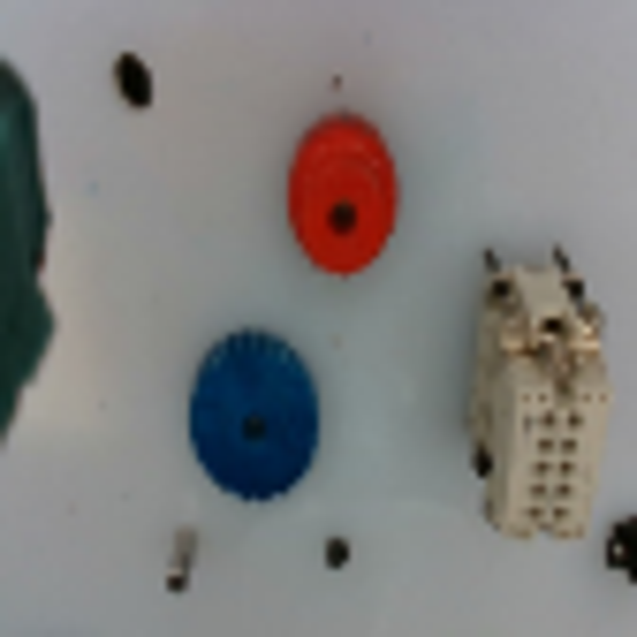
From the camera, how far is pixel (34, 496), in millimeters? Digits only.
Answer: 295
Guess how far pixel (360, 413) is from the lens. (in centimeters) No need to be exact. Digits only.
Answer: 27
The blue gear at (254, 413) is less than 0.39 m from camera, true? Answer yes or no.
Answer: yes
